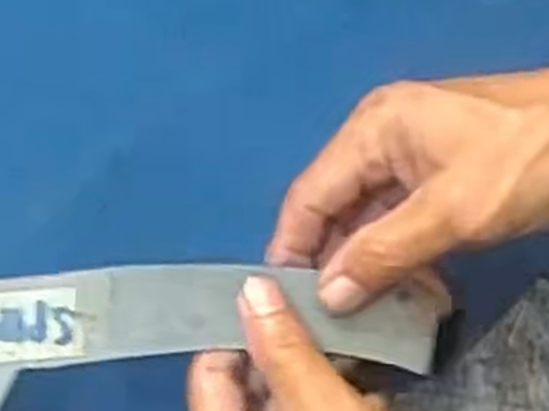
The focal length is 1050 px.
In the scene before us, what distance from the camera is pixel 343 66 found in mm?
499

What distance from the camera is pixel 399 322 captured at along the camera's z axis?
402 mm

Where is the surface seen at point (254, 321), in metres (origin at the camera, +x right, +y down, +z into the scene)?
(-0.007, 0.041, 0.371)

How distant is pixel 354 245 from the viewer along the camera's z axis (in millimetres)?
380

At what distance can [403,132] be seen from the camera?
0.370 meters

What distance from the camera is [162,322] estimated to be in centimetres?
36.8

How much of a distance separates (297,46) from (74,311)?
0.197 metres

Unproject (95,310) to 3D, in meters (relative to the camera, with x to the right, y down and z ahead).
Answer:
(-0.062, 0.037, 0.362)

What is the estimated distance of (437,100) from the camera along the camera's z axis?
37.0 centimetres

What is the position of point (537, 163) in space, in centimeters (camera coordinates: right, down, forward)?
(8.7, -1.4, 35.9)

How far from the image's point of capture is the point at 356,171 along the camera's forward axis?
1.242ft

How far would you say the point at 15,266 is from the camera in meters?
0.453

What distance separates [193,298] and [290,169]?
0.123 metres

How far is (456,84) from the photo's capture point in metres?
0.374
